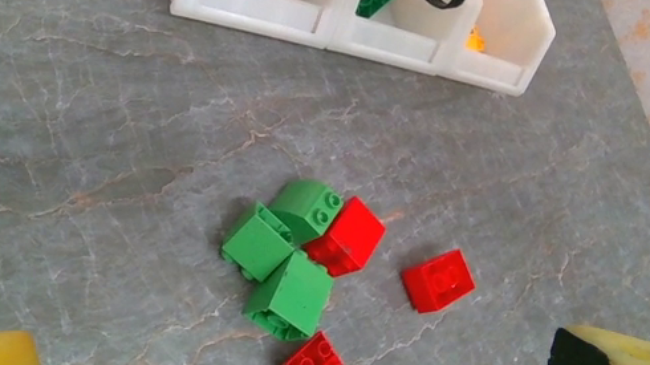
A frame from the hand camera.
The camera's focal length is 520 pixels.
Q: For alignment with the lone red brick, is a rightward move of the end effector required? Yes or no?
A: yes
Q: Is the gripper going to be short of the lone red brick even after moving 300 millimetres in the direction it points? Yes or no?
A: no
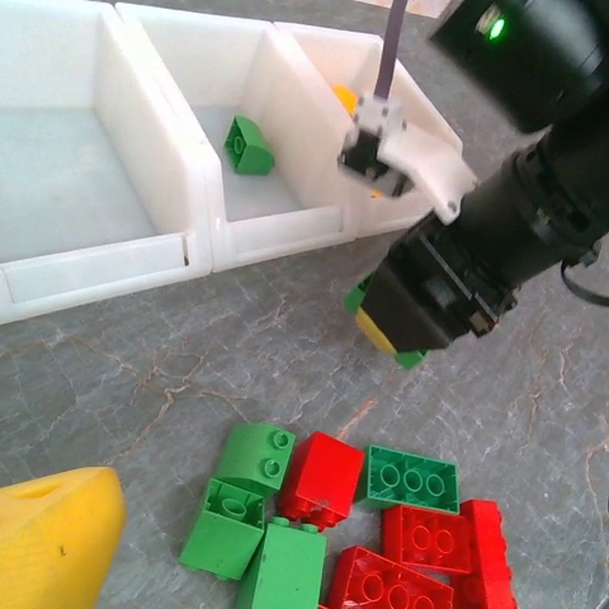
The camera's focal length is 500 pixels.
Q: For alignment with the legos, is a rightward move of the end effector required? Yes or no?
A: yes
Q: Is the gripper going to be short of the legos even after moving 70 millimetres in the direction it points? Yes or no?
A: yes
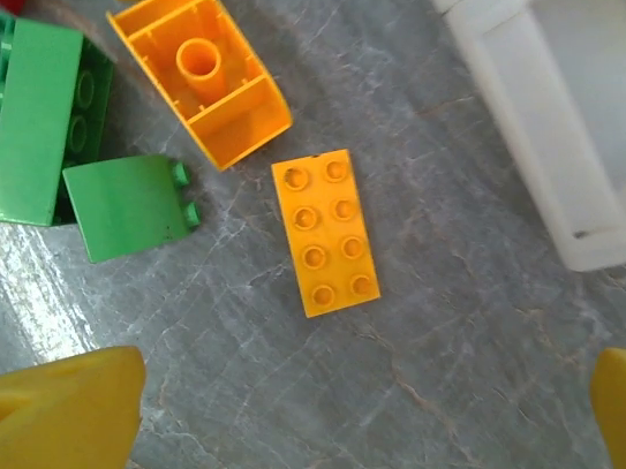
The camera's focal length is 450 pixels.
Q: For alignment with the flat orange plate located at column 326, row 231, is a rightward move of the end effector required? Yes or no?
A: no
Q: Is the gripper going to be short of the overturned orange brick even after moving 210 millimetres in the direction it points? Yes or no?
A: no
